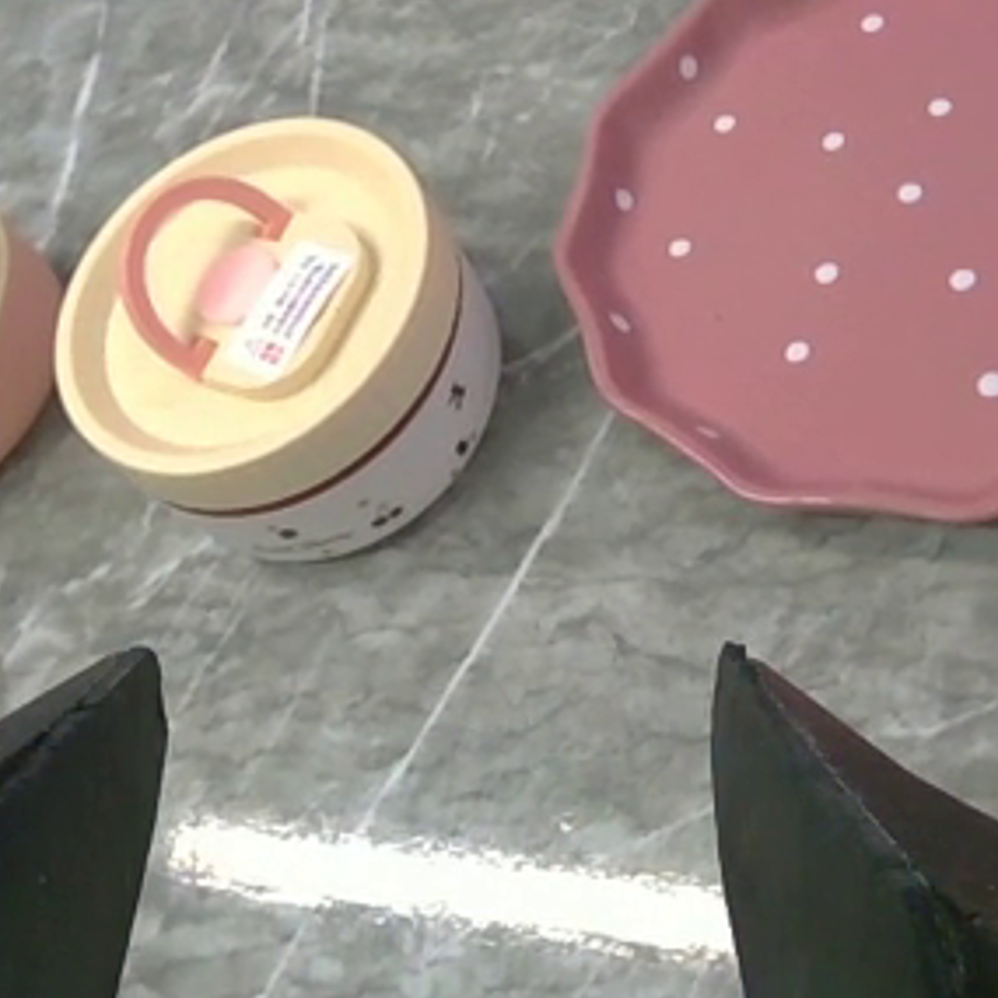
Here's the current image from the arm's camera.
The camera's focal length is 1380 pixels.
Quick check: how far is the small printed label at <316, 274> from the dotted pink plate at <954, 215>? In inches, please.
Roughly 7 inches.
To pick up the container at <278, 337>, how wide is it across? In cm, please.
Roughly 12 centimeters.
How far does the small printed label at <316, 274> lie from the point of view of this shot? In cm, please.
Roughly 37 centimeters.
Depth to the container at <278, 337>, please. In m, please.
Roughly 0.36 meters.
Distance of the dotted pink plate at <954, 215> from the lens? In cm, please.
Roughly 37 centimeters.
